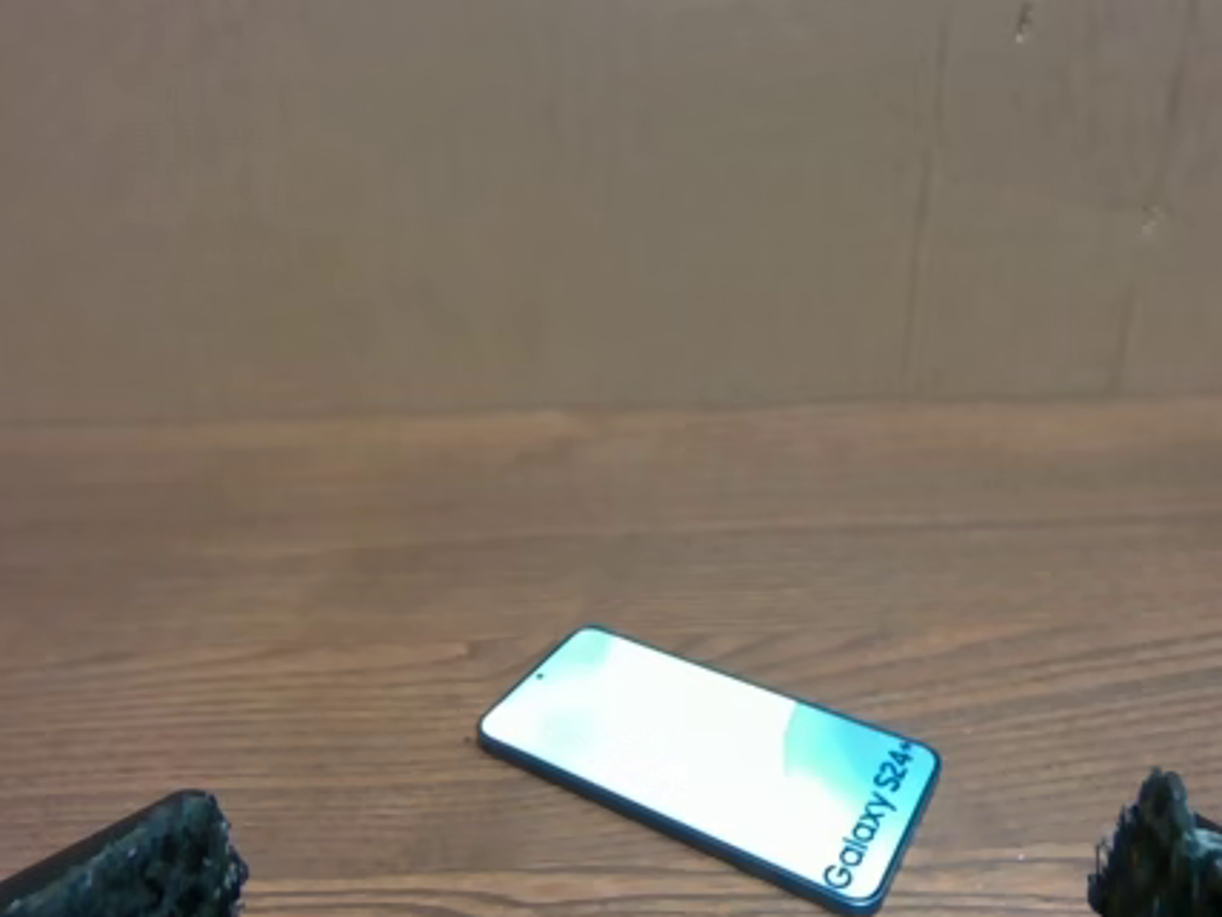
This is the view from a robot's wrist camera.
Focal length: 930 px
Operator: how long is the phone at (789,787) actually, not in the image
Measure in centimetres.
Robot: Around 15.7 cm long.
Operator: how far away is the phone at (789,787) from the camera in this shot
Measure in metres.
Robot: The camera is 0.317 m from the phone at (789,787).
